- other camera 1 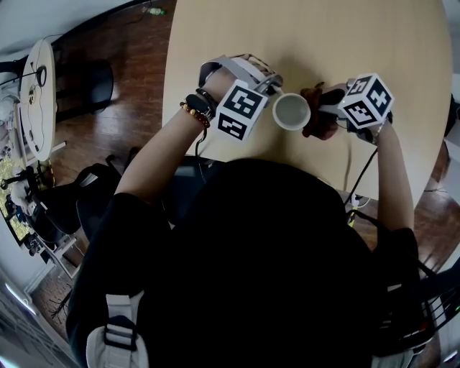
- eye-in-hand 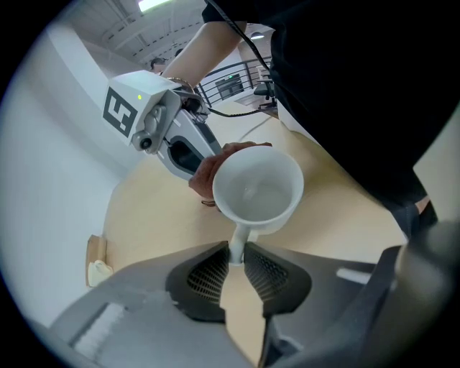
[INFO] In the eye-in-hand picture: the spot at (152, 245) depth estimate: 213 millimeters.
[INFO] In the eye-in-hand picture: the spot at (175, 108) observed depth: 111 millimeters.
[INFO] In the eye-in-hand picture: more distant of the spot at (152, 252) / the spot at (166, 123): The spot at (152, 252).
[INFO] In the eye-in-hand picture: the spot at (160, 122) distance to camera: 118 millimeters.
